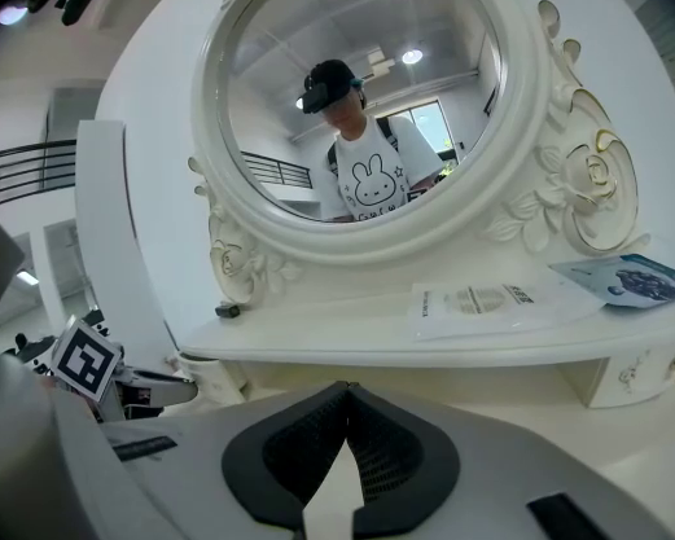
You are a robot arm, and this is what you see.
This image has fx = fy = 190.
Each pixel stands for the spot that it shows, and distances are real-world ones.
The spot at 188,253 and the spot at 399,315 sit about 50.4 centimetres from each other.
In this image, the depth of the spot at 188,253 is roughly 42.6 centimetres.
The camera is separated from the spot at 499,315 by 11.6 centimetres.
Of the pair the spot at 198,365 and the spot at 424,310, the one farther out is the spot at 198,365.
